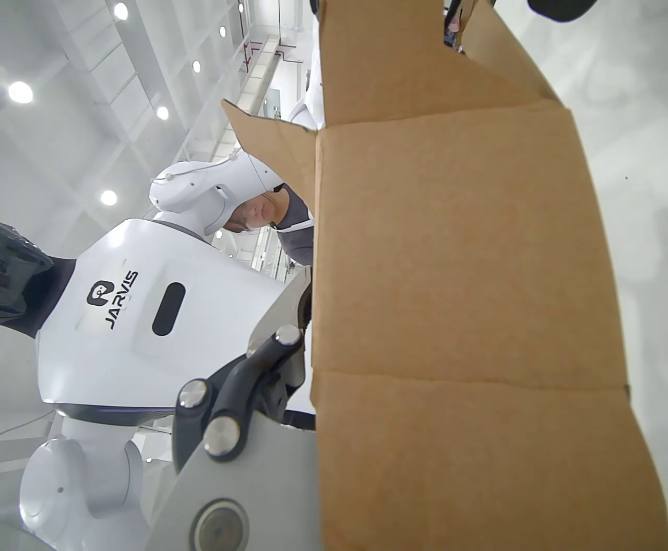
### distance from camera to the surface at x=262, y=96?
6.2 m.

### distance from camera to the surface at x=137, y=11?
3.5 m.

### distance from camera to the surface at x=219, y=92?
5.7 m.

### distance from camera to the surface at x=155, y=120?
4.6 m.

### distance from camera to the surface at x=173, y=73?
4.6 m.

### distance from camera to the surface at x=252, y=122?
0.1 m.

